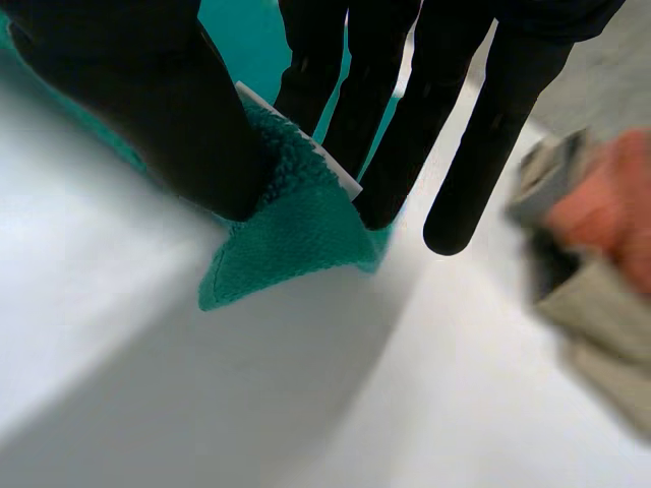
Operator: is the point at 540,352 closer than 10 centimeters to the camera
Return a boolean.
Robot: False
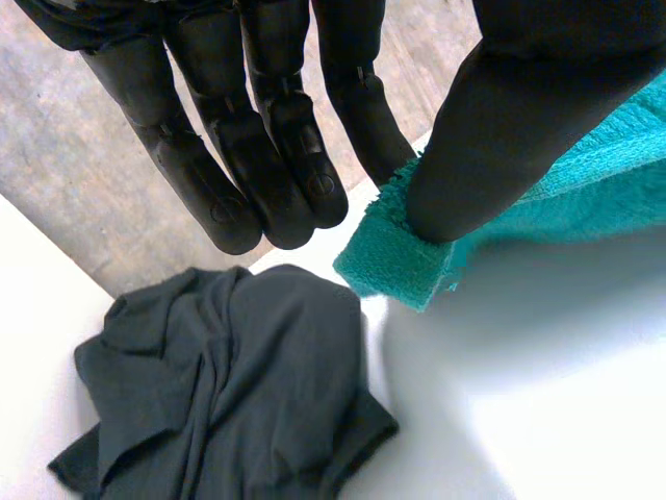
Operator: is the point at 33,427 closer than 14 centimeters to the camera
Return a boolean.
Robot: False
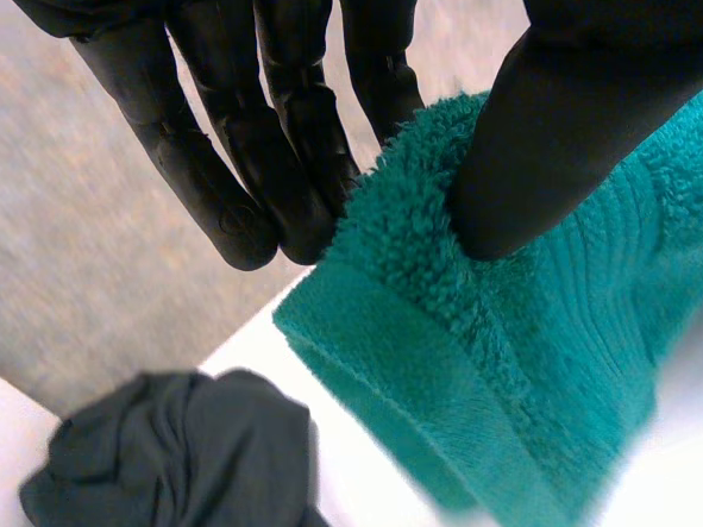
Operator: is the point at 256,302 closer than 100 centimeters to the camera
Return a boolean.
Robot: True
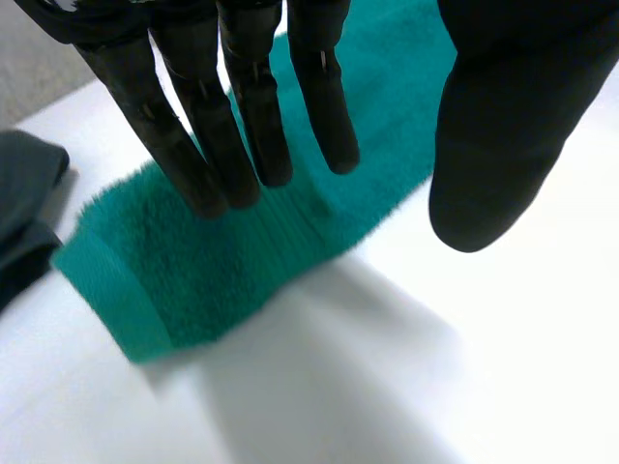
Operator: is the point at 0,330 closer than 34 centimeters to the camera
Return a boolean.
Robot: True
